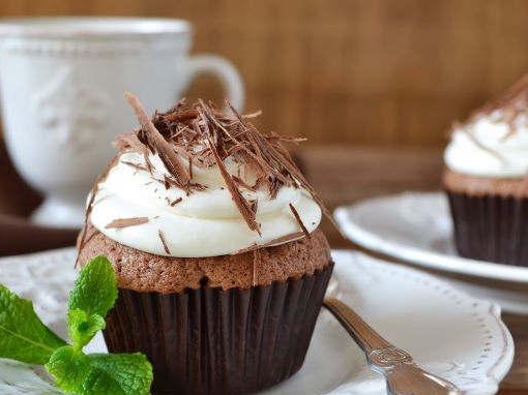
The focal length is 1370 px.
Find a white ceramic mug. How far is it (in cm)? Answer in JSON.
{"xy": [85, 94], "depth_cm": 57.0}
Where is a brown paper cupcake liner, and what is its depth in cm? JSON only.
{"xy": [220, 334], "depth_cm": 39.8}
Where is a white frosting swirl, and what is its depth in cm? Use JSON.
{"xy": [194, 210], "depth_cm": 38.0}
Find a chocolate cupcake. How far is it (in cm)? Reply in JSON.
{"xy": [208, 252], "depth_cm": 38.3}
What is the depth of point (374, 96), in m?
0.78
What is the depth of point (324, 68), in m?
0.77
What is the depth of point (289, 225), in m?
0.39
